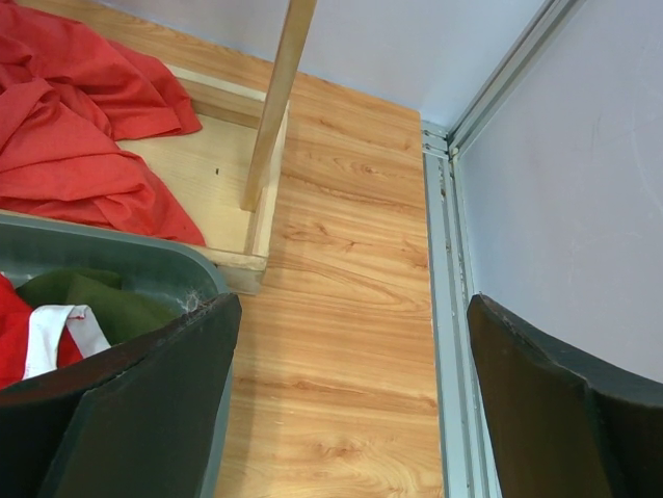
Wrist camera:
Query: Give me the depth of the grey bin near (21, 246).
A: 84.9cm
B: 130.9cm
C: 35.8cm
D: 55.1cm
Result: C
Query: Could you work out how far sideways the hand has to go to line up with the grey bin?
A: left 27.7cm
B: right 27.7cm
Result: A
